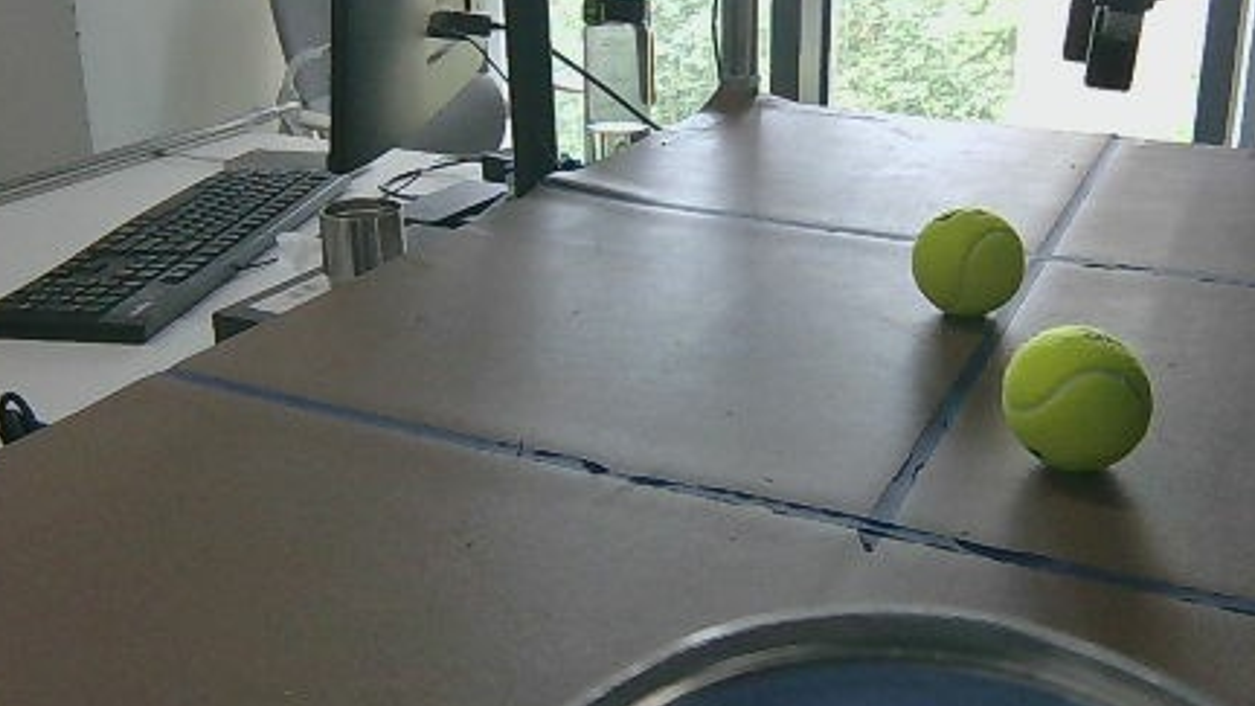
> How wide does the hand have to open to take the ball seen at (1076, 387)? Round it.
Roughly 7cm.
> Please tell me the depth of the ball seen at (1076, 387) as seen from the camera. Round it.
Roughly 60cm.
